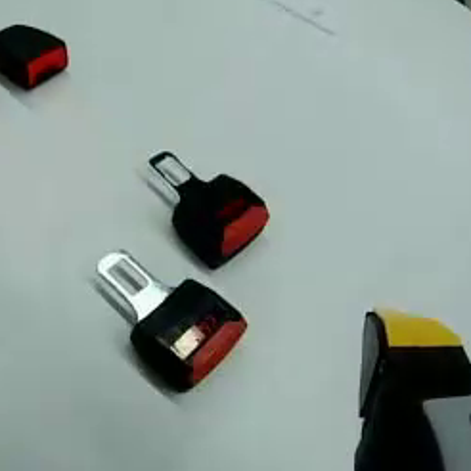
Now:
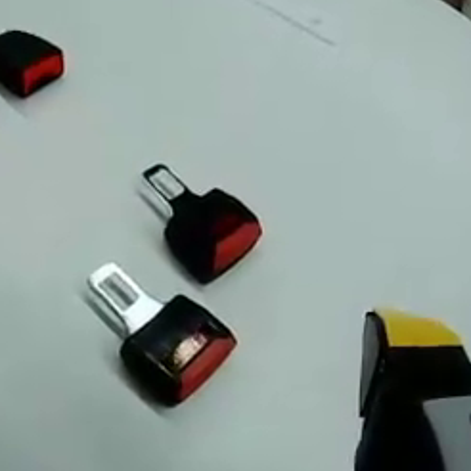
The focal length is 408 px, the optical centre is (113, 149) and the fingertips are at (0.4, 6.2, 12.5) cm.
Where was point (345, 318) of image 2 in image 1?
[353, 302]
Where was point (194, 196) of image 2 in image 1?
[200, 182]
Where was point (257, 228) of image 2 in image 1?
[264, 212]
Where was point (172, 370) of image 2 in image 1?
[184, 354]
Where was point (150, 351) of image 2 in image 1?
[161, 335]
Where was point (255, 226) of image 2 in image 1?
[262, 210]
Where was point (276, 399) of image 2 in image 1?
[287, 383]
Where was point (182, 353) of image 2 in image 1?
[193, 337]
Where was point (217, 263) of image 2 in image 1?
[225, 248]
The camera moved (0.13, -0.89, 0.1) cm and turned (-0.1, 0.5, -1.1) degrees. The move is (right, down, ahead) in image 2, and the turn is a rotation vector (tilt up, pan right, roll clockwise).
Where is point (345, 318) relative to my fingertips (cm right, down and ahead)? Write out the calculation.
Same point in image 1: (353, 302)
Lens distortion: too large to triangulate
Estimated depth ≈ 23.6 cm
Right of the camera ≈ 16.4 cm
Down from the camera ≈ 12.0 cm
Offset = (right, down, depth) − fingertips = (16.4, 12.0, 23.6) − (0.4, 6.2, 12.5) = (16.0, 5.8, 11.1) cm
Between the fingers? no
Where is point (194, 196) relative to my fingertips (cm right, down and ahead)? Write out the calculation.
Same point in image 1: (200, 182)
Lens distortion: small
With the camera's turn undone = (200, 182) rotated by (0.1, -0.5, 1.1) degrees = (196, 183)
Disparity in y = 183 − 196 = -13 px
Pixels from centre = 183 − 149 = 34 px
Depth = (focal length × move down − pixels from centre × move ahead) / disparity = (408 × (-0.89) − 34 × 0.1) / (-13) = (-363.12 − 3.4) / (-13) = -366.52 / (-13) = 28.2 cm
Right of the camera = (x − centre x) × depth / focal length = (194 − 113) × 28.2 / 408 = 5.6 cm
Down from the camera = (y − centre y) × depth / focal length = (196 − 149) × 28.2 / 408 = 3.2 cm
Offset = (right, down, depth) − fingertips = (5.6, 3.2, 28.2) − (0.4, 6.2, 12.5) = (5.2, -3.0, 15.7) cm
Between the fingers? no
